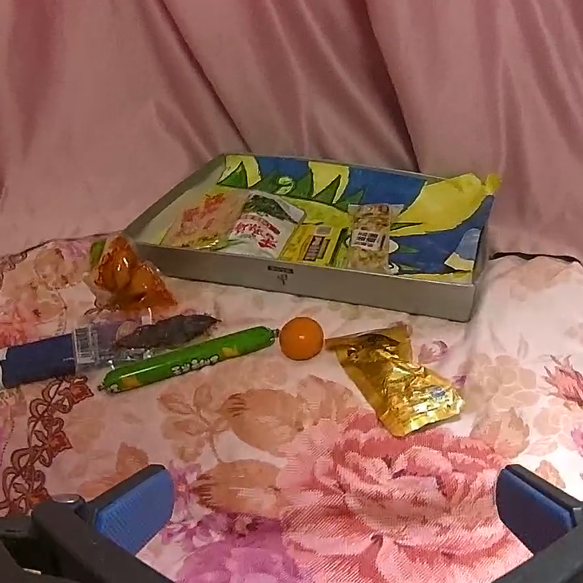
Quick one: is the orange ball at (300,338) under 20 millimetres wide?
no
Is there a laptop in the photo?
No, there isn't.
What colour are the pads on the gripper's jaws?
The pads on the gripper's jaws are blue.
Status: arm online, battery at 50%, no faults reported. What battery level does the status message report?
50%
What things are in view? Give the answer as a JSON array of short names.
["shallow box", "packaged snacks", "long wrapped stick", "small round object", "shiny pouch", "clear-wrapped packages", "floral cloth", "curtain-like fabric", "gripper jaws"]
